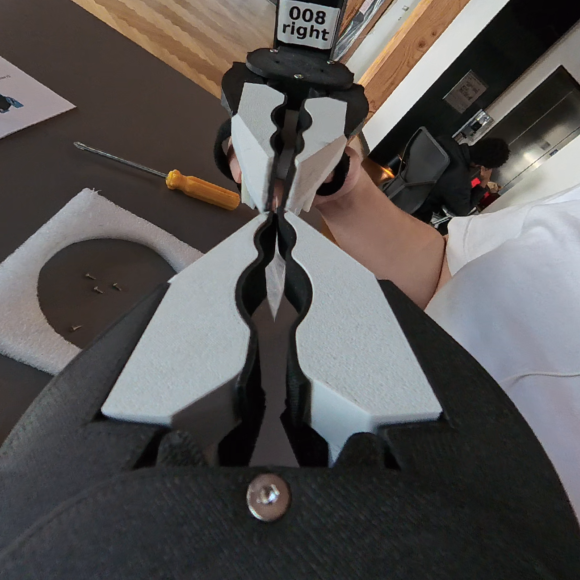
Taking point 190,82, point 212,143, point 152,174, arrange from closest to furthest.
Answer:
point 152,174, point 212,143, point 190,82

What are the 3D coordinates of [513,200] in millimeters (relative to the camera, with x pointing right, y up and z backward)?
(1710, 714, -2738)

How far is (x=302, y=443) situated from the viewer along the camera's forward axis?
0.232 m

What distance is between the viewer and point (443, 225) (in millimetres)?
2852

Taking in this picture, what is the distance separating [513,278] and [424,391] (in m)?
0.240

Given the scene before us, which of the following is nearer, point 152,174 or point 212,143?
point 152,174

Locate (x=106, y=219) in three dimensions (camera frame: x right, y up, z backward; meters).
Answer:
(-0.123, 0.049, -0.233)

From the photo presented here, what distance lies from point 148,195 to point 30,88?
13.2 centimetres

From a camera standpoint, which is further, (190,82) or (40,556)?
(190,82)

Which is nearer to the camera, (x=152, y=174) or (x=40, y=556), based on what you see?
(x=40, y=556)

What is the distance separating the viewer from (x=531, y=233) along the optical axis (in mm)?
285

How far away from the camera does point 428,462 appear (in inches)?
2.44

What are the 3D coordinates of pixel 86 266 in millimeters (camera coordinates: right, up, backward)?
(-126, 17, -219)

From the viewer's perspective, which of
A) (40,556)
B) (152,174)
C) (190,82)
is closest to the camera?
(40,556)

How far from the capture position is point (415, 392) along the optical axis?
2.82 inches

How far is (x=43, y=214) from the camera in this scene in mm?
219

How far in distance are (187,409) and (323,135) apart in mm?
154

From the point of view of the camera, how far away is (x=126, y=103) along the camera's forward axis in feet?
1.113

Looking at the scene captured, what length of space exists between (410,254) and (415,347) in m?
0.305

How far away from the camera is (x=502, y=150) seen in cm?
265.5

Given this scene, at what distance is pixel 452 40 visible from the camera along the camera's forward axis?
4.189 metres

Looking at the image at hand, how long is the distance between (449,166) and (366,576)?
112.48 inches

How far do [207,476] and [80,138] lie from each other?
310 mm
